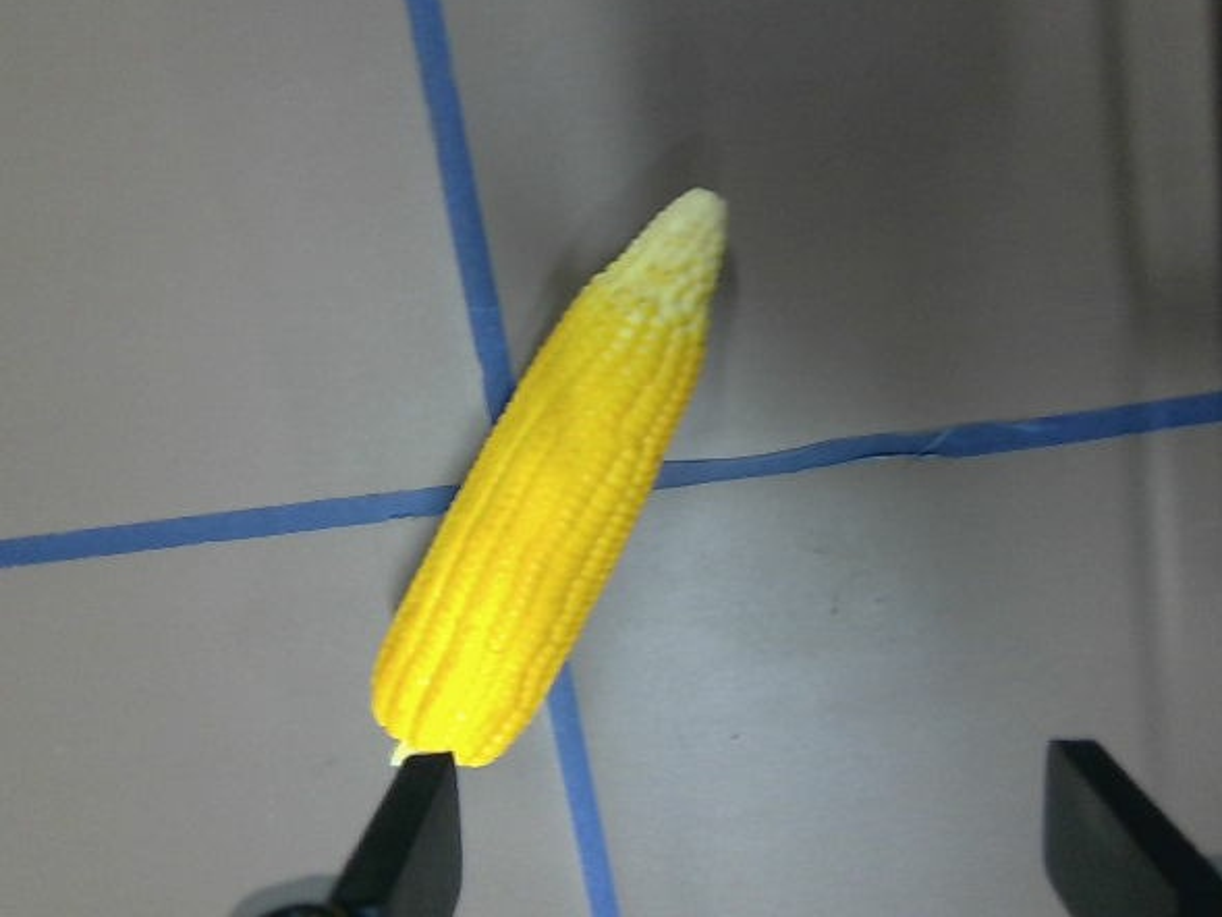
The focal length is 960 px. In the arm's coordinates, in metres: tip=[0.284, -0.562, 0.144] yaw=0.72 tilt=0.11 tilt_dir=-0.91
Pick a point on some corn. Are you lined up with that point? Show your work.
Corn: at (513, 573)
Where the gripper would land: (713, 491)
Gap right in the image ≈ -0.058 m
Gap up in the image ≈ -0.008 m
Image right, in the arm's axes = (cos(yaw), sin(yaw)) = (cos(0.72), sin(0.72)) = (0.752, 0.659)
Image up, in the arm's axes = (-sin(yaw), cos(yaw)) = (-0.659, 0.752)
Move = gap right * image right + gap up * image up = -0.058 * (0.752, 0.659) + (-0.008) * (-0.659, 0.752) = (-0.038, -0.044) m
Target = tip + move = (0.284, -0.562) + (-0.038, -0.044) = (0.246, -0.606) m
Length of the move = sqrt((-0.038)^2 + (-0.044)^2) = 0.058 m
Lined up (within 0.02 m)? 0.058 >= 0.02, so no
